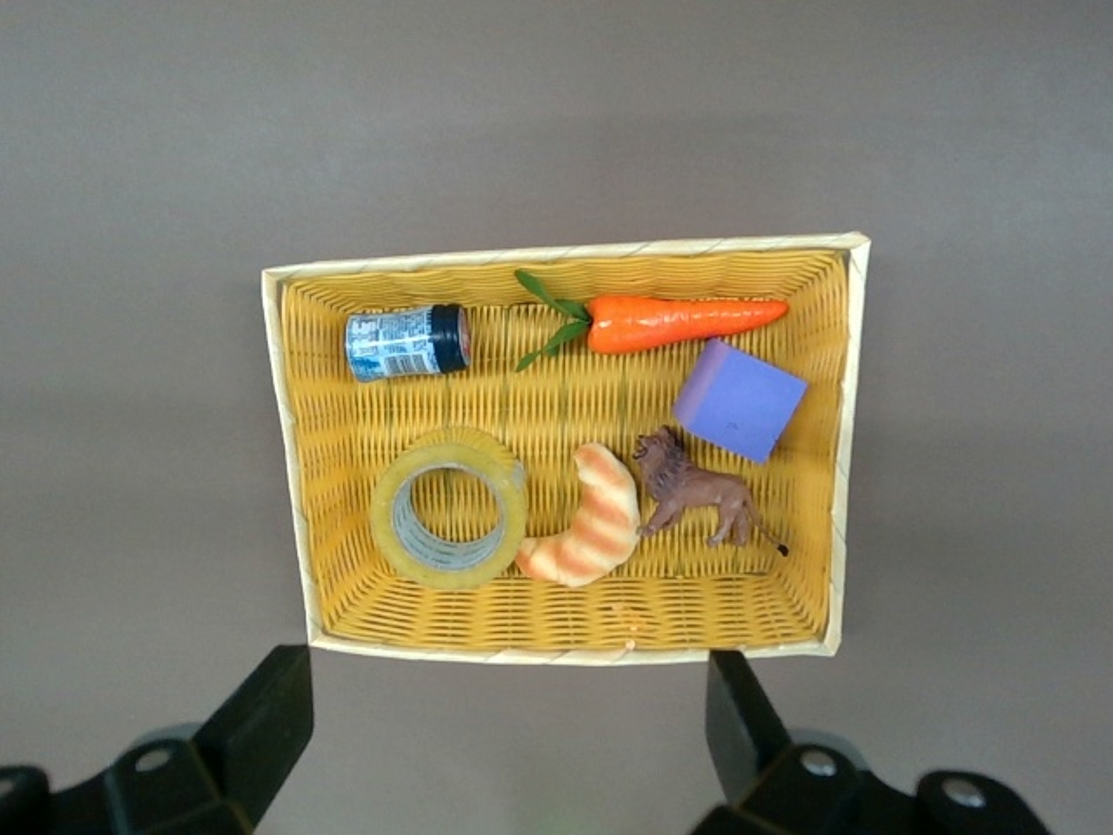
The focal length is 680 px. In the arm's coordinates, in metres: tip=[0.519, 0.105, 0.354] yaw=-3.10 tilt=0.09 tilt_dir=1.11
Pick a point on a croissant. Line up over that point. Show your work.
Croissant: at (585, 552)
Spot straight below the gripper: (563, 406)
Gap right in the picture ~ 0.017 m
Gap up in the picture ~ -0.104 m
Picture right, in the arm's axes = (cos(yaw), sin(yaw)) = (cos(-3.10), sin(-3.10)) = (-0.999, -0.042)
Picture up, in the arm's axes = (-sin(yaw), cos(yaw)) = (0.042, -0.999)
Move = gap right * picture right + gap up * picture up = 0.017 * (-0.999, -0.042) + (-0.104) * (0.042, -0.999) = (-0.021, 0.103) m
Target = tip + move = (0.519, 0.105) + (-0.021, 0.103) = (0.498, 0.208) m
Length of the move = sqrt((-0.021)**2 + 0.103**2) = 0.105 m
Lined up already (within 0.02 m)? 0.105 >= 0.02, so no
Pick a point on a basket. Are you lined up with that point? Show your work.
Basket: at (686, 599)
Spot straight below the gripper: (563, 406)
Gap right in the picture ~ 0.094 m
Gap up in the picture ~ -0.146 m
Picture right, in the arm's axes = (cos(yaw), sin(yaw)) = (cos(-3.10), sin(-3.10)) = (-0.999, -0.042)
Picture up, in the arm's axes = (-sin(yaw), cos(yaw)) = (0.042, -0.999)
Move = gap right * picture right + gap up * picture up = 0.094 * (-0.999, -0.042) + (-0.146) * (0.042, -0.999) = (-0.100, 0.142) m
Target = tip + move = (0.519, 0.105) + (-0.100, 0.142) = (0.419, 0.247) m
Length of the move = sqrt((-0.100)**2 + 0.142**2) = 0.174 m
Lined up (within 0.02 m)? 0.174 >= 0.02, so no
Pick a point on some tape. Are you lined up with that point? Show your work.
Tape: at (439, 564)
Spot straight below the gripper: (563, 406)
Gap right in the picture ~ -0.088 m
Gap up in the picture ~ -0.105 m
Picture right, in the arm's axes = (cos(yaw), sin(yaw)) = (cos(-3.10), sin(-3.10)) = (-0.999, -0.042)
Picture up, in the arm's axes = (-sin(yaw), cos(yaw)) = (0.042, -0.999)
Move = gap right * picture right + gap up * picture up = -0.088 * (-0.999, -0.042) + (-0.105) * (0.042, -0.999) = (0.084, 0.109) m
Target = tip + move = (0.519, 0.105) + (0.084, 0.109) = (0.603, 0.214) m
Length of the move = sqrt(0.084**2 + 0.109**2) = 0.138 m
Lined up (within 0.02 m)? 0.138 >= 0.02, so no
